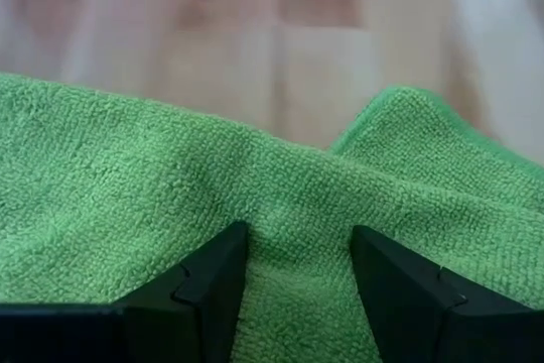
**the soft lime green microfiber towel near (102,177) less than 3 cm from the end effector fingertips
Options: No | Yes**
No

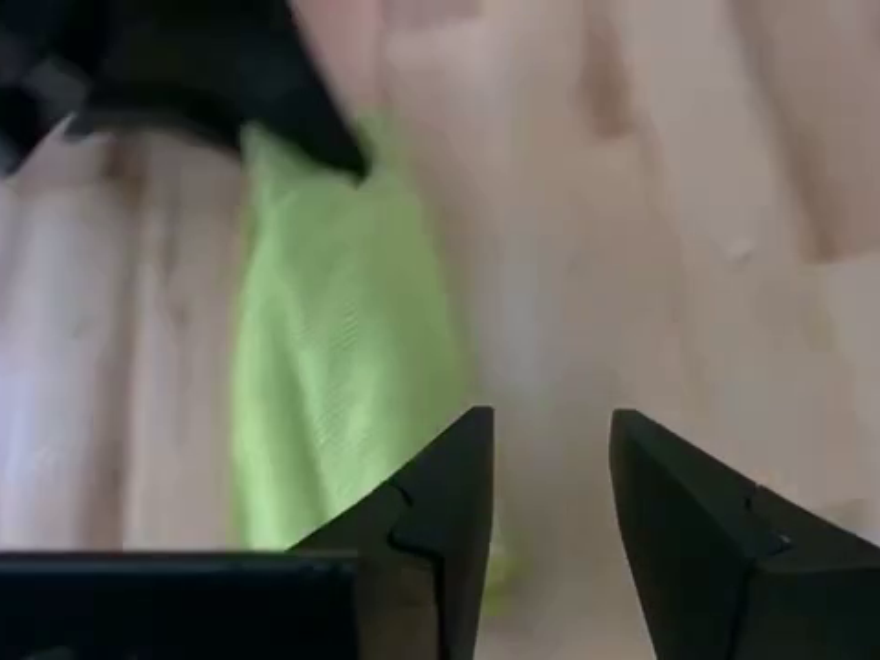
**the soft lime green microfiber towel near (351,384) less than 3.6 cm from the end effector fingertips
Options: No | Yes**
No

